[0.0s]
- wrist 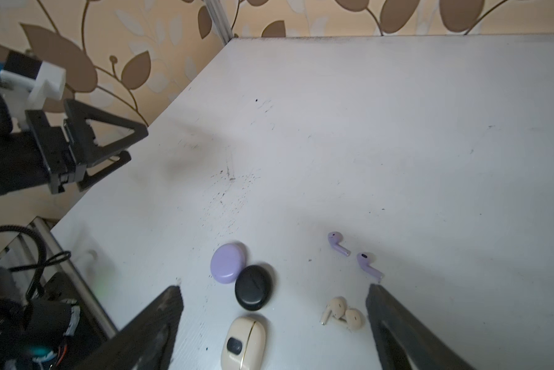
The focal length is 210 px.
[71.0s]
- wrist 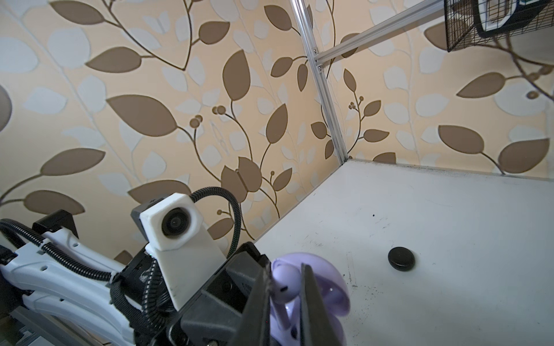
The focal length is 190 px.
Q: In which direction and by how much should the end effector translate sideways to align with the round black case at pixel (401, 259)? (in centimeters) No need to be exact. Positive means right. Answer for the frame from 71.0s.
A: 25
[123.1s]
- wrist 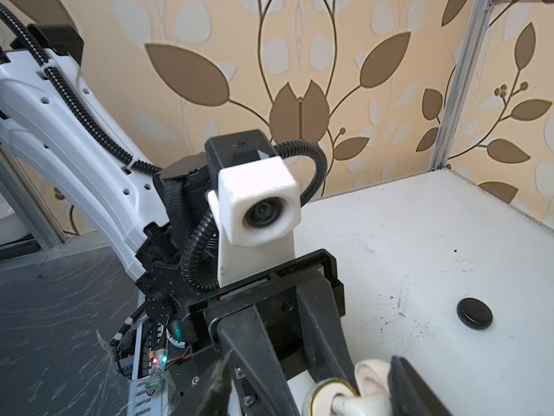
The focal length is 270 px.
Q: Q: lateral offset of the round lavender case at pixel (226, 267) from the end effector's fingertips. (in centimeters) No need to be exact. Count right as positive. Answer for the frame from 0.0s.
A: -6
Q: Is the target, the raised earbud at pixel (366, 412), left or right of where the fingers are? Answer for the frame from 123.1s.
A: right
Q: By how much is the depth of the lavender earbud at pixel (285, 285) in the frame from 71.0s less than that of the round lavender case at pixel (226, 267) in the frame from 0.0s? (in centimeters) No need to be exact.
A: 19
